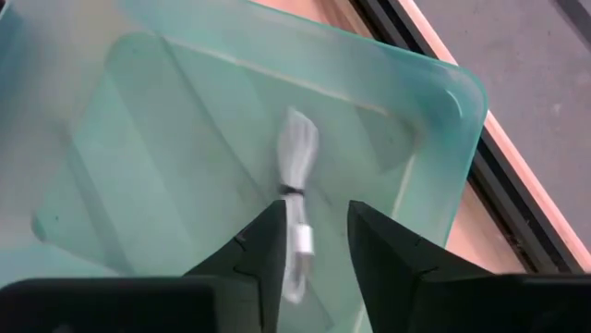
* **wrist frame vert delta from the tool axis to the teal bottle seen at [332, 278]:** Not found.
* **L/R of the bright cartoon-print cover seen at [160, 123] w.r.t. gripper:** No bright cartoon-print cover in view.
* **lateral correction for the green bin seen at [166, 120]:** Left.
